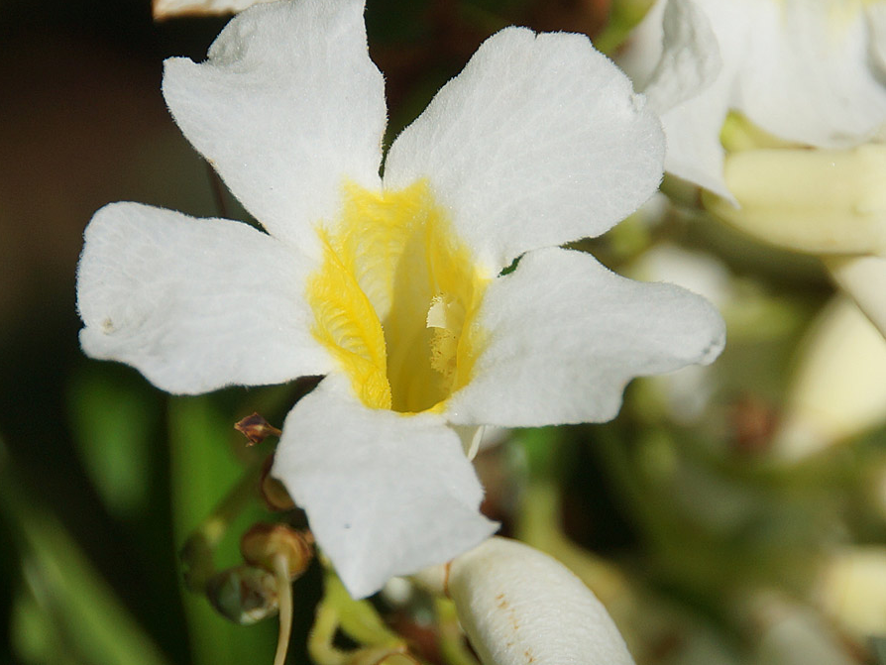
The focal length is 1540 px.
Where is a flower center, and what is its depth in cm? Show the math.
Location: (398, 298)
Endpoints: (379, 193), (418, 411)
Span in the image = sqrt((418 - 379)^2 + (411 - 193)^2) = 221 px
Physical span: about 1.9 cm
Depth = focal length * physical span / span in the image = 1540 * 1.9 / 221 = 13.2 cm
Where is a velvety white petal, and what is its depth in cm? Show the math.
Location: (532, 145)
Endpoints: (386, 170), (657, 123)
Span in the image = sqrt((657 - 386)^2 + (170 - 123)^2) = 275 px
Physical span: about 2.1 cm
Depth = focal length * physical span / span in the image = 1540 * 2.1 / 275 = 11.8 cm
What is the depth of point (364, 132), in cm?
12.3
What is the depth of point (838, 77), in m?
0.136
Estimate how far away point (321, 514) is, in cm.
10.5
